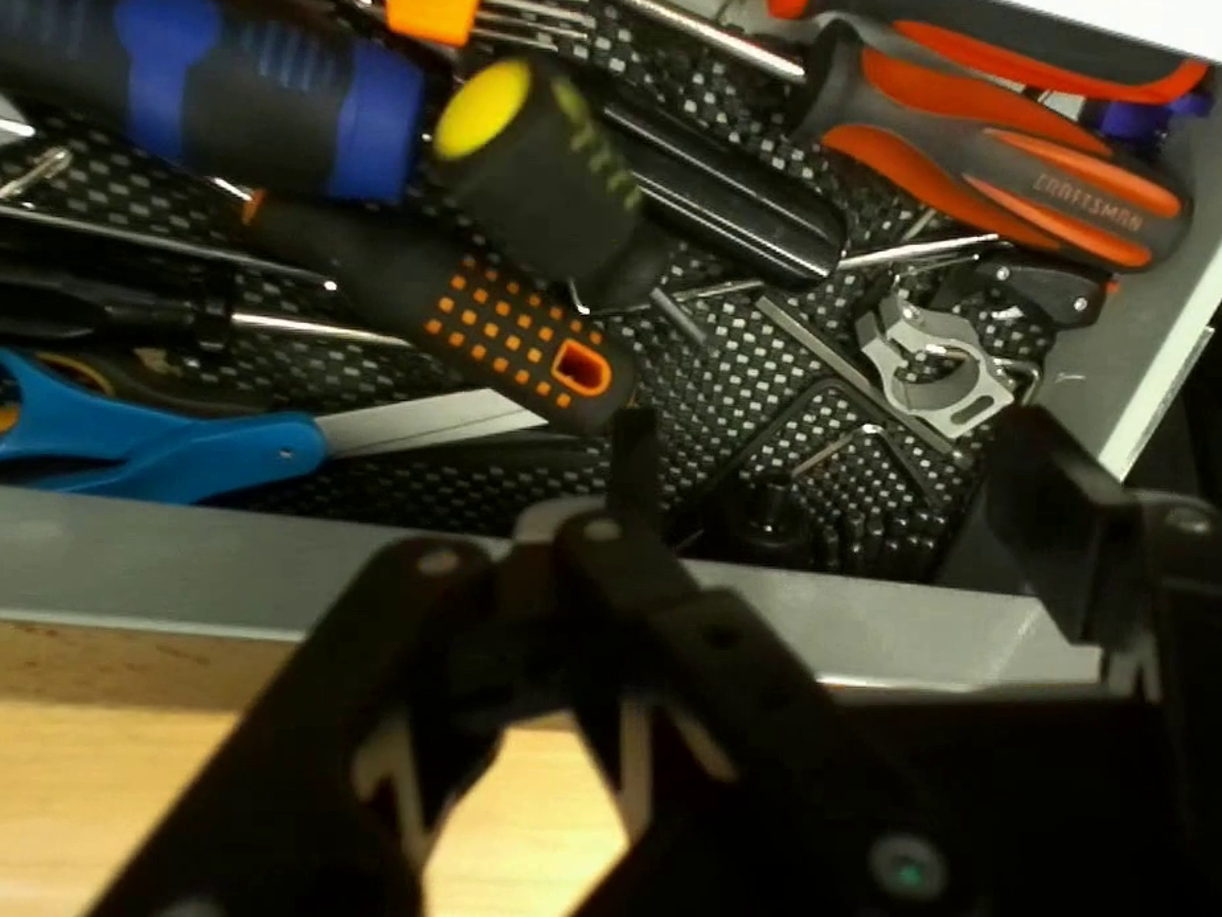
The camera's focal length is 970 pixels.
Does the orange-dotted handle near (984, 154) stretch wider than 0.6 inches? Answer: yes
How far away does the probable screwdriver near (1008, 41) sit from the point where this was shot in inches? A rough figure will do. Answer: Its depth is about 8 inches.
